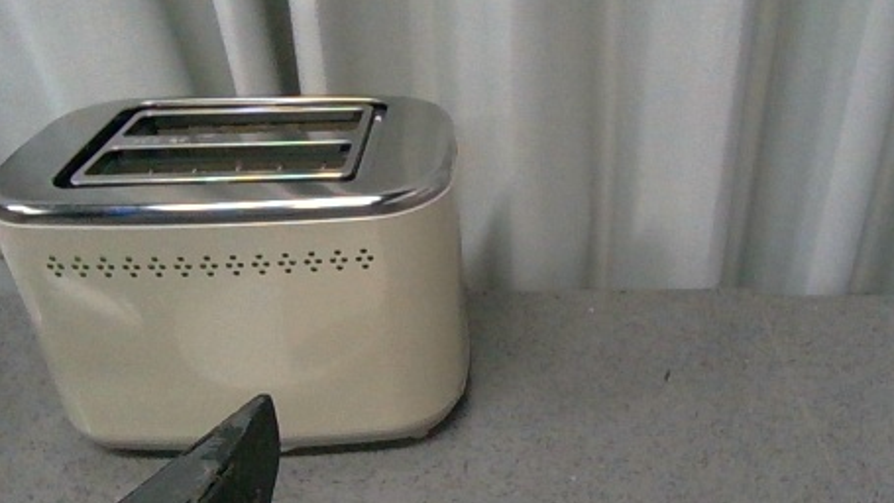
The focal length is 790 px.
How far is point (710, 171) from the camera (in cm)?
59.4
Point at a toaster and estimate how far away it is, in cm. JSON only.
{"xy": [211, 252], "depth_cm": 39.9}
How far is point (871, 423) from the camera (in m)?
0.508
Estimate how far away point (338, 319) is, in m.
0.427
